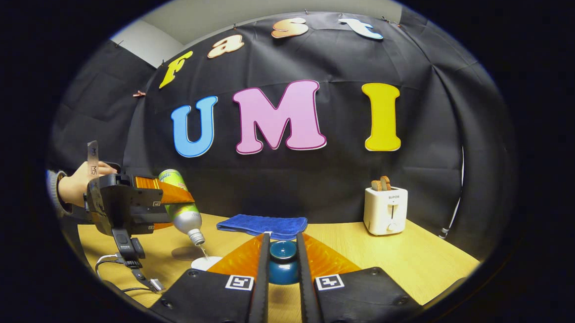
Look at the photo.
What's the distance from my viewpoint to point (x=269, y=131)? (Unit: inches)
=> 22.0 in.
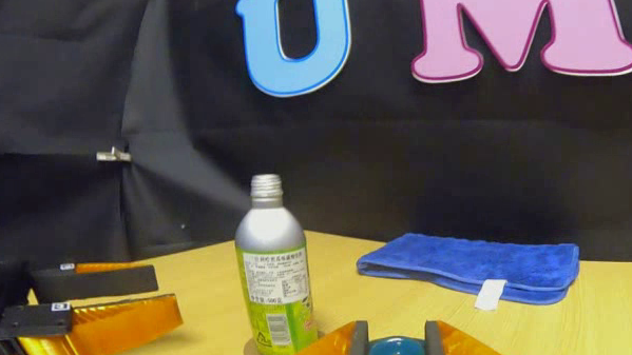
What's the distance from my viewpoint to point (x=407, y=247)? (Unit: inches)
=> 21.3 in.
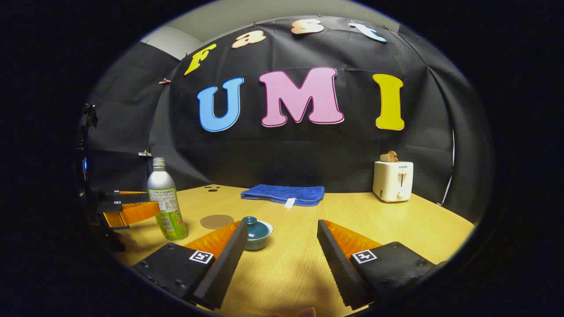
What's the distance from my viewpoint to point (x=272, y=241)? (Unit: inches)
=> 9.6 in.
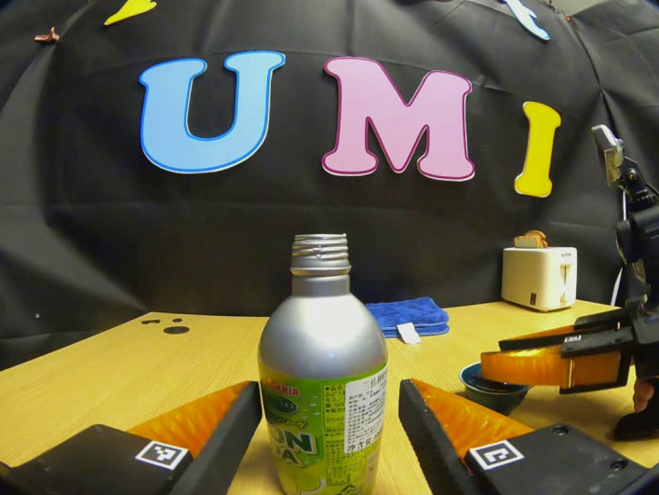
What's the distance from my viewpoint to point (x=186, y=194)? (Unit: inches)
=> 18.7 in.
